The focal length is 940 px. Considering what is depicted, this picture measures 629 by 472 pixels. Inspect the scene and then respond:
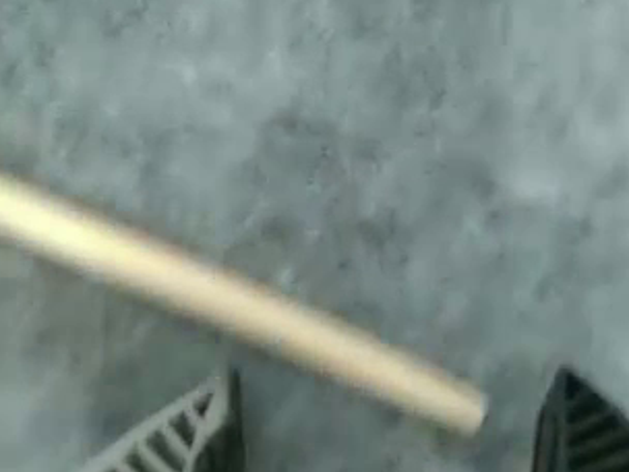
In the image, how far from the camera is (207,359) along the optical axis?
0.120 meters

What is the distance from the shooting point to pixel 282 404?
123mm

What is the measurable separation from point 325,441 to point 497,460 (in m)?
0.024

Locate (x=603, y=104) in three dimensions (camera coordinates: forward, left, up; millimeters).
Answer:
(126, -39, 18)

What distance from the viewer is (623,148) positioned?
0.417 feet

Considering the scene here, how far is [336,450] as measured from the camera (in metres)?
0.124

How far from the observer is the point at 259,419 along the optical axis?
0.122m

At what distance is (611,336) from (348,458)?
0.131 ft

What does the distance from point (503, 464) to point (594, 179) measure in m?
0.041

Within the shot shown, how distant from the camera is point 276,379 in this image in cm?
12.2

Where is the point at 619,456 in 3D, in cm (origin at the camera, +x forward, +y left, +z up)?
(10.3, -3.4, -2.4)

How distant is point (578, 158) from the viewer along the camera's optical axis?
12.6 centimetres

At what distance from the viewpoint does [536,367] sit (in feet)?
0.420
